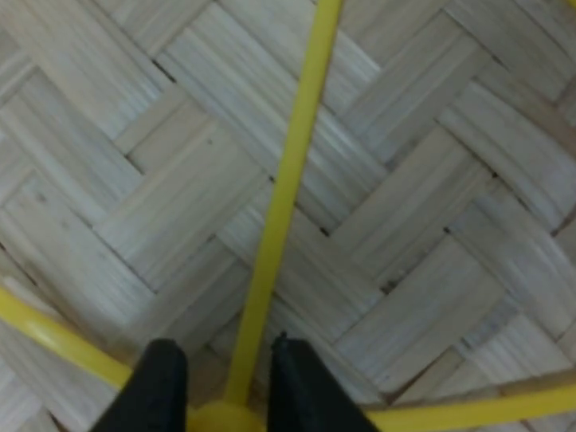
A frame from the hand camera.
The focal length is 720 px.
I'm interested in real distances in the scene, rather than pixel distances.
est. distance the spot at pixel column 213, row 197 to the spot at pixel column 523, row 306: 5.7 centimeters
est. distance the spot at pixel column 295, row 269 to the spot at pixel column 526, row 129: 4.6 centimeters
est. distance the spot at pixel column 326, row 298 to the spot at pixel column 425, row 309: 1.7 centimeters
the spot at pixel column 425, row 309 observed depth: 12.7 centimeters
